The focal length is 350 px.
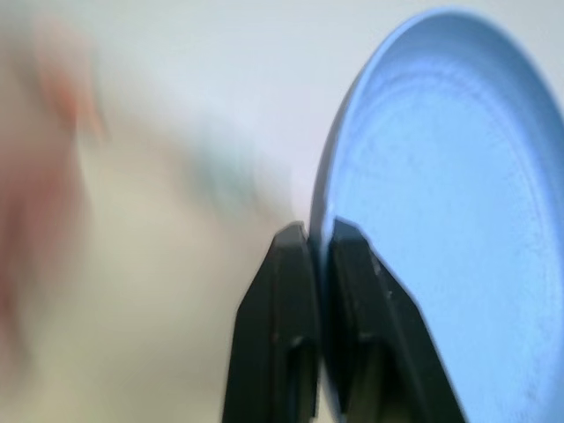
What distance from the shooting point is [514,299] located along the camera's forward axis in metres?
0.169

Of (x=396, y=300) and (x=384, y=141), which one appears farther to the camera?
(x=384, y=141)

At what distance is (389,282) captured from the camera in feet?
0.230

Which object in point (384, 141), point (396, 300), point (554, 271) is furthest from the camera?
point (554, 271)

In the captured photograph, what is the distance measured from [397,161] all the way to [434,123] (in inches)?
1.29

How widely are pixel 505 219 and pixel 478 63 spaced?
0.257 feet

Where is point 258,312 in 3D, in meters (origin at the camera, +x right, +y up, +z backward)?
(-0.004, -0.019, -0.066)

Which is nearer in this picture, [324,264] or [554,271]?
[324,264]

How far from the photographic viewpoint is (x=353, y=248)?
7.6 centimetres

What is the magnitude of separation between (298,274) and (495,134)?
6.33 inches

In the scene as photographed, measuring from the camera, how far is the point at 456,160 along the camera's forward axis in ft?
0.516

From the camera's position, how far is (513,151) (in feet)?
0.610

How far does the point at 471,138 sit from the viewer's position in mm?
167

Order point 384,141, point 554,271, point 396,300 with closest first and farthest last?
point 396,300, point 384,141, point 554,271

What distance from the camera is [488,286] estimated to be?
0.518ft

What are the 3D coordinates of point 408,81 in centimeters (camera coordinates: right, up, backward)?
(5.1, 5.1, -13.5)

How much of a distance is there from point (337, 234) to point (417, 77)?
93mm

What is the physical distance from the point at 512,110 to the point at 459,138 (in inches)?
1.80

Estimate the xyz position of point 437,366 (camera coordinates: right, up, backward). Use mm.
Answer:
(28, -27, -60)

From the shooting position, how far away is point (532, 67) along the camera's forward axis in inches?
6.59

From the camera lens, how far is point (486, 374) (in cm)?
14.9

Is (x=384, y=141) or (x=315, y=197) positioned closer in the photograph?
(x=315, y=197)

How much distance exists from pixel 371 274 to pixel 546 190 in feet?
0.614
